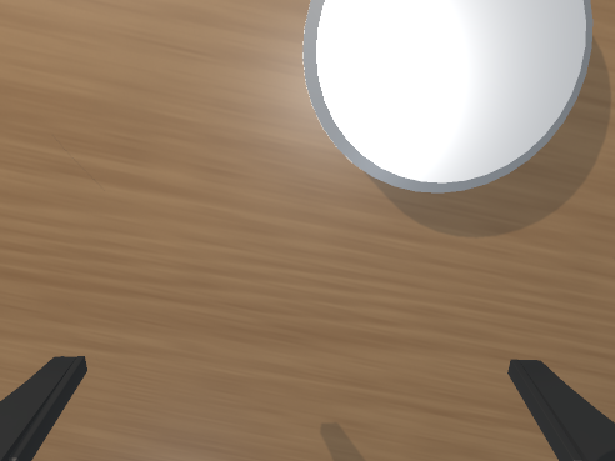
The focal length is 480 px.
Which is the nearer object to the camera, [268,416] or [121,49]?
[121,49]

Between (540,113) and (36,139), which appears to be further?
(36,139)

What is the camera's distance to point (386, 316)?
0.201 meters

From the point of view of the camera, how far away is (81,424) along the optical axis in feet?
0.716

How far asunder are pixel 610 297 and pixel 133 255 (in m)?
0.194

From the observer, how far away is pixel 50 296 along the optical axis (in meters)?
0.201

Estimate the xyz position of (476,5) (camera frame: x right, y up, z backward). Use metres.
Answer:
(0.048, 0.063, -0.136)

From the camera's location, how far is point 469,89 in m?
0.142

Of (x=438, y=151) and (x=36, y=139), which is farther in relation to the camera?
(x=36, y=139)

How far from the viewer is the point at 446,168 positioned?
148 millimetres

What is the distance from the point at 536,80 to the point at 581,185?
0.063 m

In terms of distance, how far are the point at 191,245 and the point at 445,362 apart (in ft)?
0.385

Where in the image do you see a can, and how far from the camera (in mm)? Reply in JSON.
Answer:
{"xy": [444, 79], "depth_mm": 141}

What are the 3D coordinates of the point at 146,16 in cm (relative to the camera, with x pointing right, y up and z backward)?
(-5.7, 7.5, -17.1)

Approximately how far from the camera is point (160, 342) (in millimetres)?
206

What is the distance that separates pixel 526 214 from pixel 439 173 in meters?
0.060

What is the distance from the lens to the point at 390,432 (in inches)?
8.51

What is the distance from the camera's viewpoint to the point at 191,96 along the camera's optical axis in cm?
17.8
